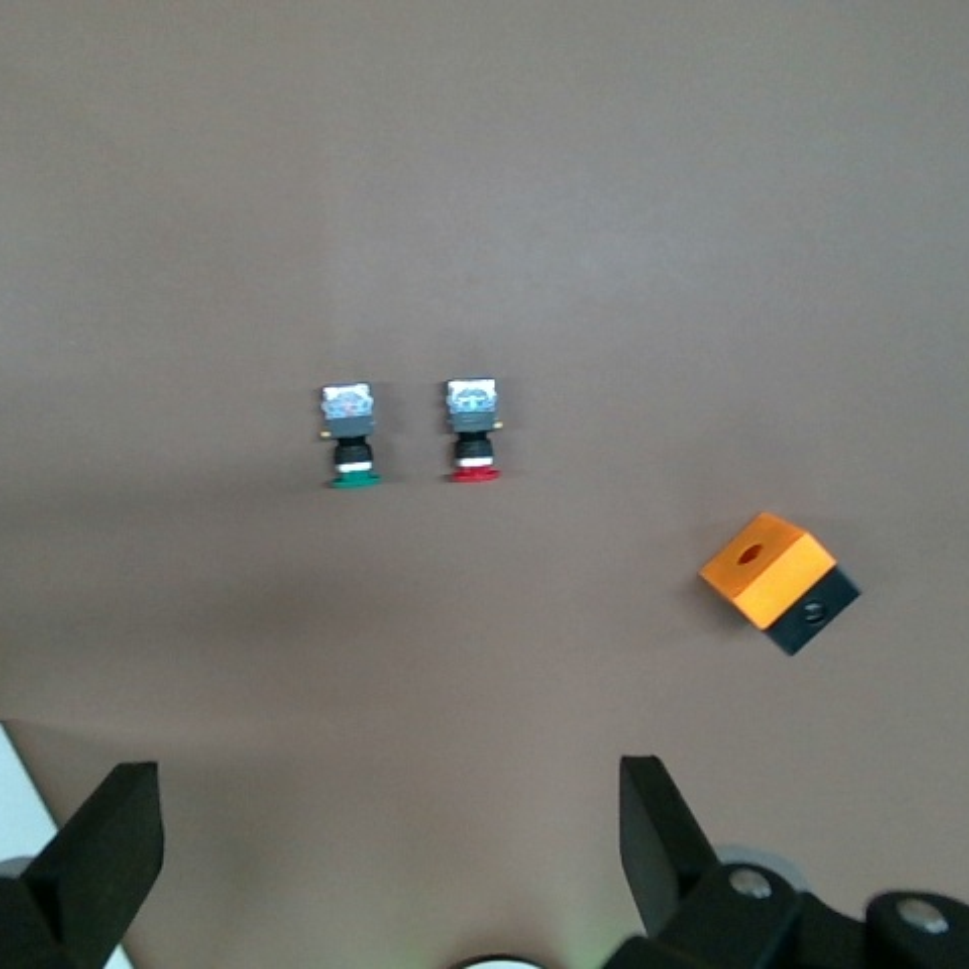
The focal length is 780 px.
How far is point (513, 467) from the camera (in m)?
0.62
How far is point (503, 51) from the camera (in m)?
0.56
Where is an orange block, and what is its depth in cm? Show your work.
Position in the image: (772, 564)
Edges: (731, 602), (806, 531)
Size in pixels = √((806 - 731)² + (602 - 531)²) = 103 px
True size ≈ 7.3 cm
Distance from the camera = focal length × true size / size in pixels = 780 × 7.3 / 103 = 55.3 cm
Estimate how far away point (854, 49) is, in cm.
56.6
